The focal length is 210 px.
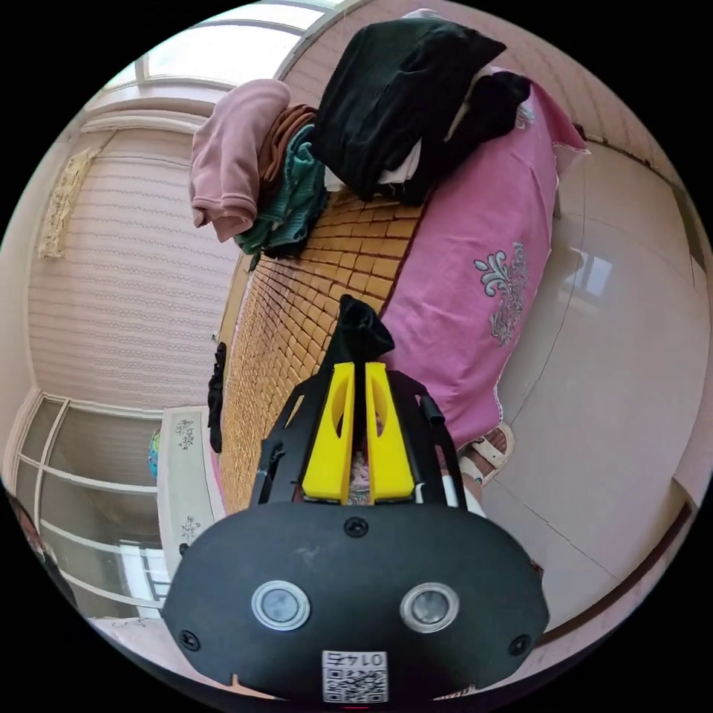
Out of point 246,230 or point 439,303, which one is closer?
point 439,303

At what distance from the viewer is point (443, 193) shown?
0.14m

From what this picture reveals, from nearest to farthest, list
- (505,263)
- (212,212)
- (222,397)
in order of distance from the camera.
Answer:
(505,263), (212,212), (222,397)

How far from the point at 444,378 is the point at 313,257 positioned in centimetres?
28.1

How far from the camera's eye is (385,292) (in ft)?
0.62

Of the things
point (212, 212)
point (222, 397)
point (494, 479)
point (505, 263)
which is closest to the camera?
point (505, 263)

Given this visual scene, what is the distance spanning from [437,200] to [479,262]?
7.3cm

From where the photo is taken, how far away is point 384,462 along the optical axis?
0.215ft

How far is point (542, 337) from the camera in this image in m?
0.39

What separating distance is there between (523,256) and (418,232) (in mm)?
108

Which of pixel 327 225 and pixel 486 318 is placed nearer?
pixel 486 318

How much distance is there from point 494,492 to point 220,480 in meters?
1.56

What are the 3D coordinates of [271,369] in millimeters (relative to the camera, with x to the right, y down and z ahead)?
(-173, 11, 399)

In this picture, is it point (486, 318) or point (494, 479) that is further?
point (494, 479)

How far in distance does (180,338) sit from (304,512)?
74.99 inches

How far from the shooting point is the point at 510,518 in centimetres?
36.5

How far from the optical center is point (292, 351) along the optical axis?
33.1 centimetres

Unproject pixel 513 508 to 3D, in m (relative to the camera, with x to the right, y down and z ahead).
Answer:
(0.413, 0.379, 0.368)

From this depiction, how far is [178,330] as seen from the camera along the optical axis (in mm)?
1265

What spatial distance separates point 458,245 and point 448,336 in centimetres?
7.6

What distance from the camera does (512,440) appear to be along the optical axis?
0.41m

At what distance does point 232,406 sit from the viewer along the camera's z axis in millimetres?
722

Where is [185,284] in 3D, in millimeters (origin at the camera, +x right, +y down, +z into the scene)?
(-1246, -574, 1134)
